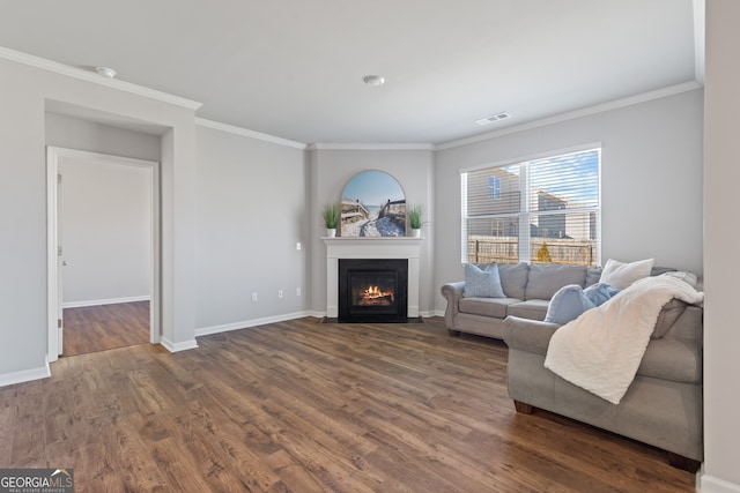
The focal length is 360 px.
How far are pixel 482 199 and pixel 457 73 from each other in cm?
231

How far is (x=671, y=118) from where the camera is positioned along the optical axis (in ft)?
11.6

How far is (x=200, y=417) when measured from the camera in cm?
238

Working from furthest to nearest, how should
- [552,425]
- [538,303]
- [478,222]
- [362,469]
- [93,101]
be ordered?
[478,222], [538,303], [93,101], [552,425], [362,469]

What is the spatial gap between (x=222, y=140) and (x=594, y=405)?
4.73m

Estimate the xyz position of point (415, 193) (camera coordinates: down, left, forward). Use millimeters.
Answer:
(-831, -713, 5555)

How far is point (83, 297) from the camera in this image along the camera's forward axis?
21.3 feet

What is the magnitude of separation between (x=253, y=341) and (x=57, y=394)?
5.91ft

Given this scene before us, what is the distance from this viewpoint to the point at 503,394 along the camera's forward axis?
272 centimetres

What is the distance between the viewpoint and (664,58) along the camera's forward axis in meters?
2.96

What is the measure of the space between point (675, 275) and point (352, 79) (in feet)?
11.1

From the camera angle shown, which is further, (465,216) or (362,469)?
(465,216)

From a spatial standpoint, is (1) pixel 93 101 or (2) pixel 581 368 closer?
(2) pixel 581 368

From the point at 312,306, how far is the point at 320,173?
2096mm

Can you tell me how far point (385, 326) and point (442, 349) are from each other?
1.21m

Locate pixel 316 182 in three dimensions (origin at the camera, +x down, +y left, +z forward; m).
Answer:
(-0.99, 0.84, 5.55)

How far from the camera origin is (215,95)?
3.70 meters

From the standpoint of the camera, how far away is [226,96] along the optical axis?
3.73 meters

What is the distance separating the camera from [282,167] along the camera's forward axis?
210 inches

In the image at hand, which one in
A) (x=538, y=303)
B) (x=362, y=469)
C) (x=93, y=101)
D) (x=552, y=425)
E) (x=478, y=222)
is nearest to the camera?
(x=362, y=469)

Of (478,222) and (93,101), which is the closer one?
(93,101)

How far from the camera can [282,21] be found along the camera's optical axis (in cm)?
246

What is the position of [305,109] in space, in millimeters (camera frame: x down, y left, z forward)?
(-1585, 739, 4098)
